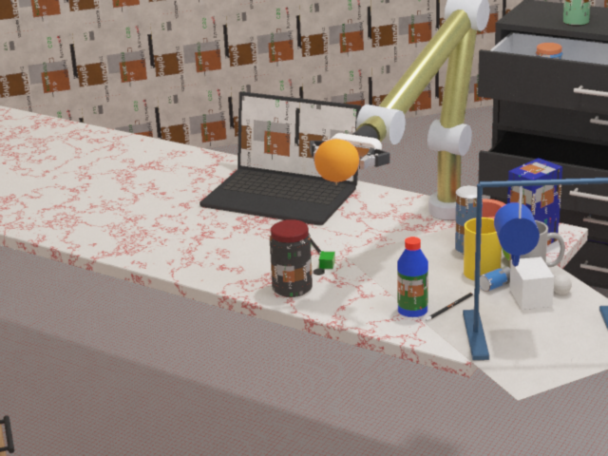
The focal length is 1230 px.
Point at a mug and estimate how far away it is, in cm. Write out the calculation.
Position in the image: (516, 231)
Edge pixels: (505, 204), (526, 252)
Span in the image = √((526 − 505)² + (252 − 204)²) = 52 px
Physical span ≈ 9.6 cm
Distance from the camera = focal length × physical span ÷ span in the image = 1230 × 9.6 ÷ 52 = 227.1 cm
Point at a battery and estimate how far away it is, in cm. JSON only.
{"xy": [495, 278], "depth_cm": 235.3}
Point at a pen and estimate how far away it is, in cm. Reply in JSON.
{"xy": [450, 306], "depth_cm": 230.7}
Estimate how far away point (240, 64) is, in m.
4.822
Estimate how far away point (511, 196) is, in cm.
247.5
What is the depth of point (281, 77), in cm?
489.7
